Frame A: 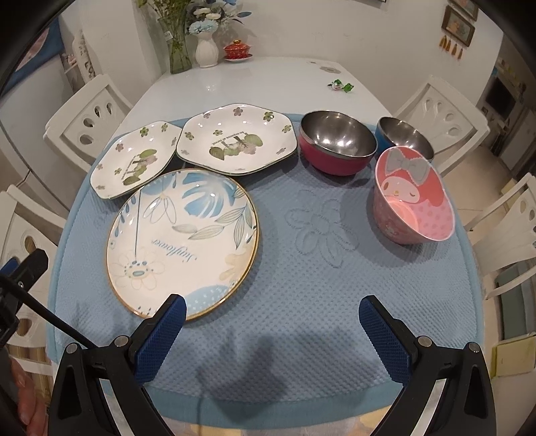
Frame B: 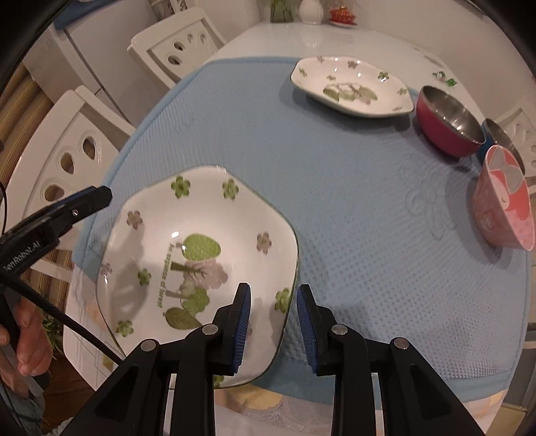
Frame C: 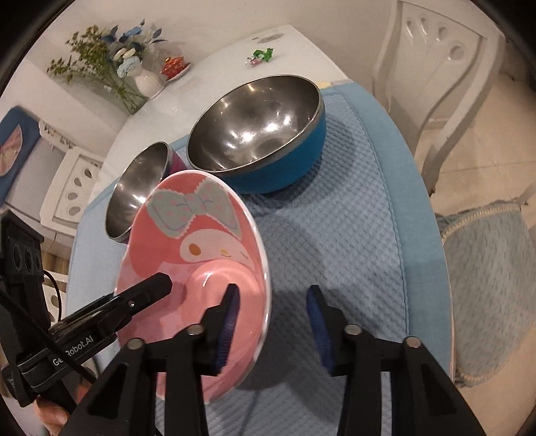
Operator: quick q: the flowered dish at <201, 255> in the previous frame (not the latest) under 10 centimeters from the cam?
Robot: No.
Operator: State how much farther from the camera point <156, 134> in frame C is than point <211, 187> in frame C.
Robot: 26.0 centimeters behind.
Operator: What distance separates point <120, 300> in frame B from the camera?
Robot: About 15.6 centimeters.
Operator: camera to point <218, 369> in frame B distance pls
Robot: Its depth is about 6.4 centimeters.
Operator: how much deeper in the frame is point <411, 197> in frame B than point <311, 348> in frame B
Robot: 11.2 centimeters.
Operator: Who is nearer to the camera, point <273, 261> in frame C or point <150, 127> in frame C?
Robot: Point <273, 261> in frame C is closer to the camera.
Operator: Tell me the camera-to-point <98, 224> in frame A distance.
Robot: Roughly 25.1 centimeters.
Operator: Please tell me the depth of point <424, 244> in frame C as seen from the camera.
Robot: About 11.6 centimeters.
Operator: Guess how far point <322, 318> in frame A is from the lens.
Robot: It's about 20.8 centimeters away.
